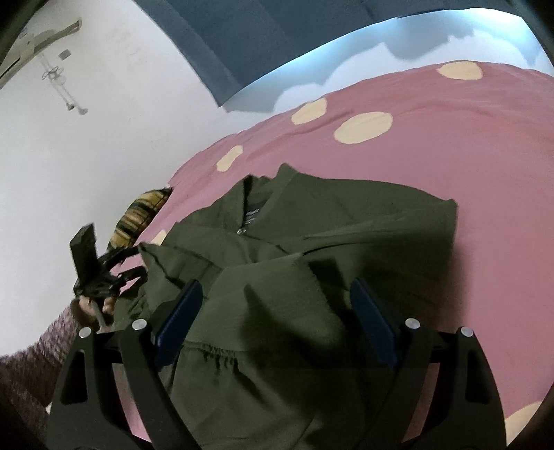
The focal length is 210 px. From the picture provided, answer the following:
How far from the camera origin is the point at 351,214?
20.2cm

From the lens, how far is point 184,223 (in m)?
0.45

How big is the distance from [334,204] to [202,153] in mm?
839

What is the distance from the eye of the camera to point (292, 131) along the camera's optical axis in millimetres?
442

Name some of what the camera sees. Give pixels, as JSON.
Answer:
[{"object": "bed cover", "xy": [467, 145]}]

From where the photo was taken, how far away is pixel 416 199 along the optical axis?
16.5 centimetres

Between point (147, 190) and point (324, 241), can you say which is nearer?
point (324, 241)

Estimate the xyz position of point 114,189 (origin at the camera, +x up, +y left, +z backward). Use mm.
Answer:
(212, 944, -958)

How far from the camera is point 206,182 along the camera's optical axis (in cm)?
59.0

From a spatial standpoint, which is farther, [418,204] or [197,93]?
[197,93]

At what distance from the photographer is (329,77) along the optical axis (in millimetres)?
569

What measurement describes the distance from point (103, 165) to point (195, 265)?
1136mm

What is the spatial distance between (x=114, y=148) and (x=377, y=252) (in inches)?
53.74

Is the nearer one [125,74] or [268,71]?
[268,71]

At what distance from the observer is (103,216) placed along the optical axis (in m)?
0.92

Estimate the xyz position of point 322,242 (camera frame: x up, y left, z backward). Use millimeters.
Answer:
(-15, -39, -182)

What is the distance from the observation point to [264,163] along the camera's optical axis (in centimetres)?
42.9

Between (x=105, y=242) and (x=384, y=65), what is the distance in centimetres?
151.7
